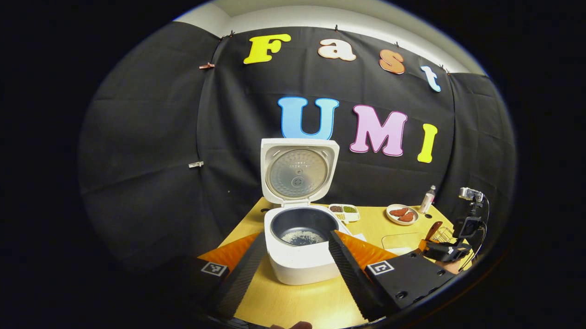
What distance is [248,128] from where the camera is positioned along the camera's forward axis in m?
0.813

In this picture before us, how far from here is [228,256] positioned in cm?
8.4

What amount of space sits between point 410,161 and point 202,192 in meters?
1.378

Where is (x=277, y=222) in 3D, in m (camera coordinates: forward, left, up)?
(0.442, 0.052, -0.214)

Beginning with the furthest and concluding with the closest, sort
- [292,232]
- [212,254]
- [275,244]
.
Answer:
[292,232]
[275,244]
[212,254]

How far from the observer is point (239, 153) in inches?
33.74

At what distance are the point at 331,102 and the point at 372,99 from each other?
0.255 meters

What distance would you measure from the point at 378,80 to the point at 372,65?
127 millimetres

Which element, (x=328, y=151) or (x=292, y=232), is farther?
(x=292, y=232)

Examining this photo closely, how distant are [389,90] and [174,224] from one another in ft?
5.102

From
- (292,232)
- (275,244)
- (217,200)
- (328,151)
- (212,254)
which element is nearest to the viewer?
(212,254)

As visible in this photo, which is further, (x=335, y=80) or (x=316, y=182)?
(x=335, y=80)

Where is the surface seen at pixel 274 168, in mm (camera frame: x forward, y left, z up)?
(443, 55, -13)

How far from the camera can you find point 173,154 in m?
0.608

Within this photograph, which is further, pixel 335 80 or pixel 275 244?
pixel 335 80

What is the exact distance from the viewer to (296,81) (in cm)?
71.9

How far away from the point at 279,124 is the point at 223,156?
411 millimetres

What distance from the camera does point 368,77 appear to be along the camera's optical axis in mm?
650

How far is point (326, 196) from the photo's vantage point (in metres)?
0.856

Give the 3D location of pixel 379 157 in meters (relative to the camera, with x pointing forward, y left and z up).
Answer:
(0.758, -0.506, 0.048)

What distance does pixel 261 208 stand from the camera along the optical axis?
0.762 meters

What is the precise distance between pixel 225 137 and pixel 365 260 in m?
0.932

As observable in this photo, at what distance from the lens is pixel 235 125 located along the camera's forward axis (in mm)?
810
